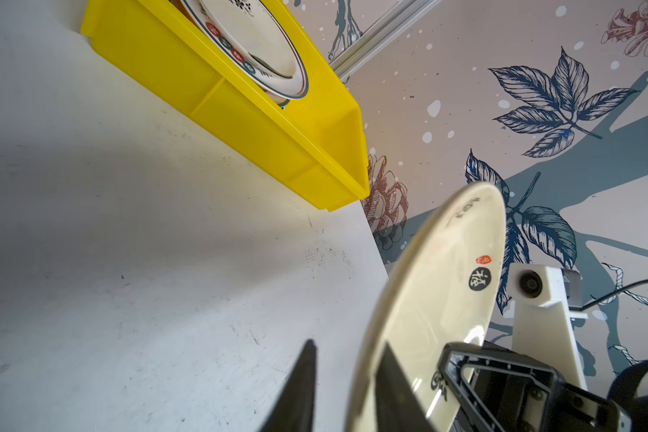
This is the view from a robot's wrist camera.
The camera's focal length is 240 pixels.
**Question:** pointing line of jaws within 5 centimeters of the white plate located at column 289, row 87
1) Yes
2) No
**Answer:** 2) No

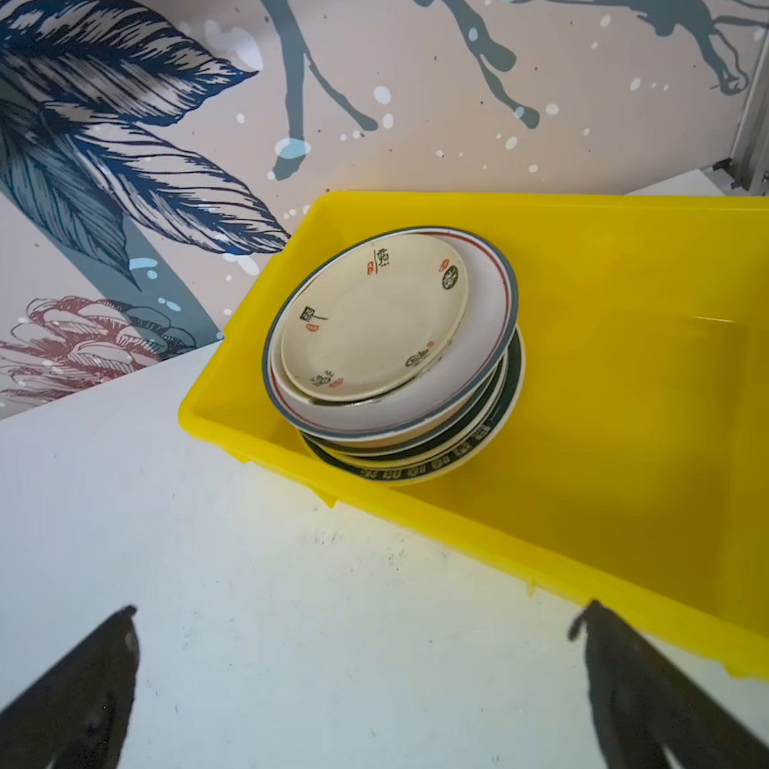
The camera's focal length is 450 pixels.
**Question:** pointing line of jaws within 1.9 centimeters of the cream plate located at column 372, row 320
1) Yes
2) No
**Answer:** 2) No

